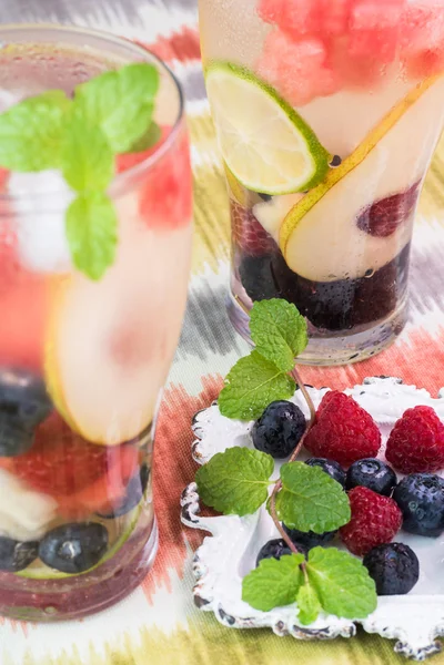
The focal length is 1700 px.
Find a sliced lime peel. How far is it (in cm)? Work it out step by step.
Position in the image: (263, 134)
Opposite edges: (209, 65), (308, 188)
Size in the image = √((308 − 209)² + (188 − 65)²) = 158 px
Actual size ≈ 4.7 cm
Distance = focal length × actual size ÷ size in the image = 1700 × 4.7 ÷ 158 = 50.6 cm
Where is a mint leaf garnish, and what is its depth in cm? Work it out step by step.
Position in the image: (121, 103)
Opposite edges: (104, 134), (142, 63)
Size in the image = √((142 − 104)² + (134 − 63)²) = 81 px
Actual size ≈ 1.9 cm
Distance = focal length × actual size ÷ size in the image = 1700 × 1.9 ÷ 81 = 39.9 cm
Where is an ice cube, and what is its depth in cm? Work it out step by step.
Position in the image: (41, 220)
Opposite edges: (36, 173), (48, 272)
Size in the image = √((48 − 36)² + (272 − 173)²) = 100 px
Actual size ≈ 2.3 cm
Distance = focal length × actual size ÷ size in the image = 1700 × 2.3 ÷ 100 = 39.1 cm
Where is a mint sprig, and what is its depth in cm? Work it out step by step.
Position in the image: (291, 488)
Opposite edges: (253, 306), (313, 621)
Size in the image = √((313 − 253)² + (621 − 306)²) = 321 px
Actual size ≈ 8.8 cm
Distance = focal length × actual size ÷ size in the image = 1700 × 8.8 ÷ 321 = 46.6 cm
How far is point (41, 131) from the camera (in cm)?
39.8
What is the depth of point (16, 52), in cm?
44.3
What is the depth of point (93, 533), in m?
0.454
